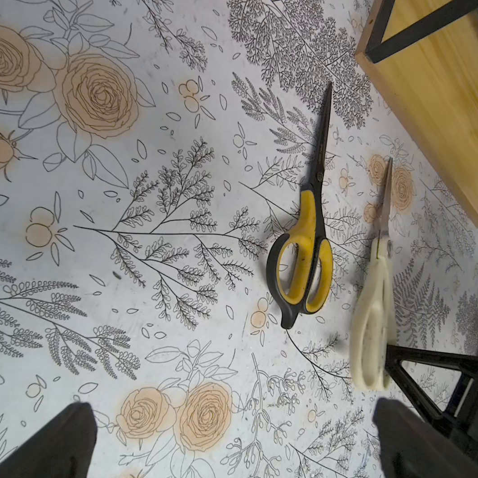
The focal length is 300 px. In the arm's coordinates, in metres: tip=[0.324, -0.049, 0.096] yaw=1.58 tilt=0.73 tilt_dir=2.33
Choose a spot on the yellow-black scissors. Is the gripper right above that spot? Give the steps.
Yellow-black scissors: pixel (305, 250)
Going straight down, the gripper lands at: (143, 341)
Error right in the image ≈ 0.113 m
Error up in the image ≈ 0.045 m
Image right, in the arm's axes = (cos(yaw), sin(yaw)) = (cos(1.58), sin(1.58)) = (-0.009, 1.000)
Image up, in the arm's axes = (-sin(yaw), cos(yaw)) = (-1.000, -0.009)
Move = error right × image right + error up × image up = 0.113 × (-0.009, 1.000) + 0.045 × (-1.000, -0.009) = (-0.046, 0.113) m
Goal = tip + move = (0.324, -0.049) + (-0.046, 0.113) = (0.278, 0.064) m
Length of the move = √((-0.046)² + 0.113²) = 0.122 m
Lined up (within 0.02 m)? 0.122 ≥ 0.02, so no
